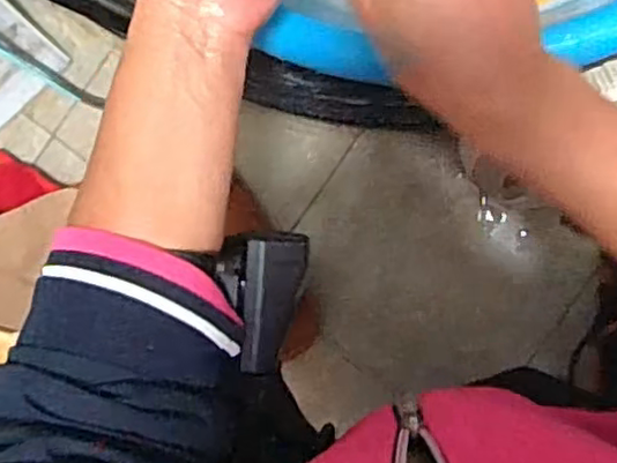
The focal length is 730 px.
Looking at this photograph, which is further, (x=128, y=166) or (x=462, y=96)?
(x=128, y=166)

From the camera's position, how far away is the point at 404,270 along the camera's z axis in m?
0.843

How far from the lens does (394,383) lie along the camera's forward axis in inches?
33.22

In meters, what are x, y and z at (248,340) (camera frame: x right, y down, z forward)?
(-0.028, 0.053, 0.371)

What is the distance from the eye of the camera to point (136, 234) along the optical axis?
0.346m

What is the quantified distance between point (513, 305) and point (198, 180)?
54.0 cm

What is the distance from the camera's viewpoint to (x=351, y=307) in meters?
0.850

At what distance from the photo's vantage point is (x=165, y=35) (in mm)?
353

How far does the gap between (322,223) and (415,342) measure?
0.565 feet

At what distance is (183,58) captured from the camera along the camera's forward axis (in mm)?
354

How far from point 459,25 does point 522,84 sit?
3.7cm

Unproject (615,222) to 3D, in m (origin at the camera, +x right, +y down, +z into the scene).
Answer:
(0.130, -0.004, 0.299)

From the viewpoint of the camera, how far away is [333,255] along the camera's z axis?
33.49 inches

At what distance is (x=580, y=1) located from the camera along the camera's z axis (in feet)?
1.645

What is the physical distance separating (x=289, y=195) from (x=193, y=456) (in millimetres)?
517

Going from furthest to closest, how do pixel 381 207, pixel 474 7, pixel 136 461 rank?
pixel 381 207
pixel 136 461
pixel 474 7

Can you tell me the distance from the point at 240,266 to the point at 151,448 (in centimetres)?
9.2

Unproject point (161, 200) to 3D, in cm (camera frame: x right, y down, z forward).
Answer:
(-6.8, -1.6, 34.9)

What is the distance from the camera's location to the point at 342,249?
33.44 inches

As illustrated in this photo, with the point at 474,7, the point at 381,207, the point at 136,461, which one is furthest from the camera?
the point at 381,207

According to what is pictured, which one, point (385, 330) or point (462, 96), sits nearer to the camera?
point (462, 96)

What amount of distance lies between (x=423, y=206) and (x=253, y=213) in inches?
7.67

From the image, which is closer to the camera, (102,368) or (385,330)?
(102,368)
